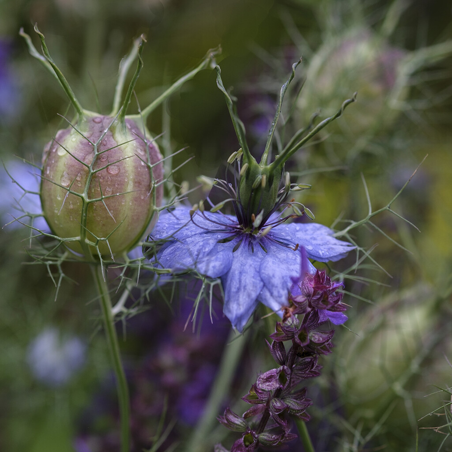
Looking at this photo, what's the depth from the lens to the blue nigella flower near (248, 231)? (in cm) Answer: About 14.5 cm
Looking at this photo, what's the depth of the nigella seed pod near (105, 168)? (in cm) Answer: About 13.9 cm
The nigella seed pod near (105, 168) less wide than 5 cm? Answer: Yep
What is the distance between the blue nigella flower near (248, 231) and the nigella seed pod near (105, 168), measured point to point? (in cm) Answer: About 3.2 cm
